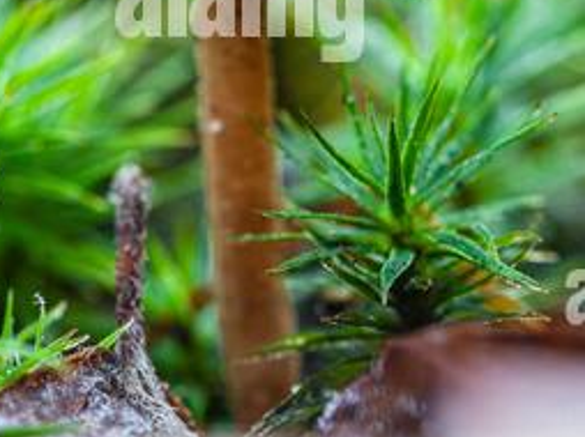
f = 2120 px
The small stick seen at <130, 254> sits 12.7cm from the camera.
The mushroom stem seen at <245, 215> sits 14.4cm from the camera.
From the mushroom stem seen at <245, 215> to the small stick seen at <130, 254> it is 1.9cm.
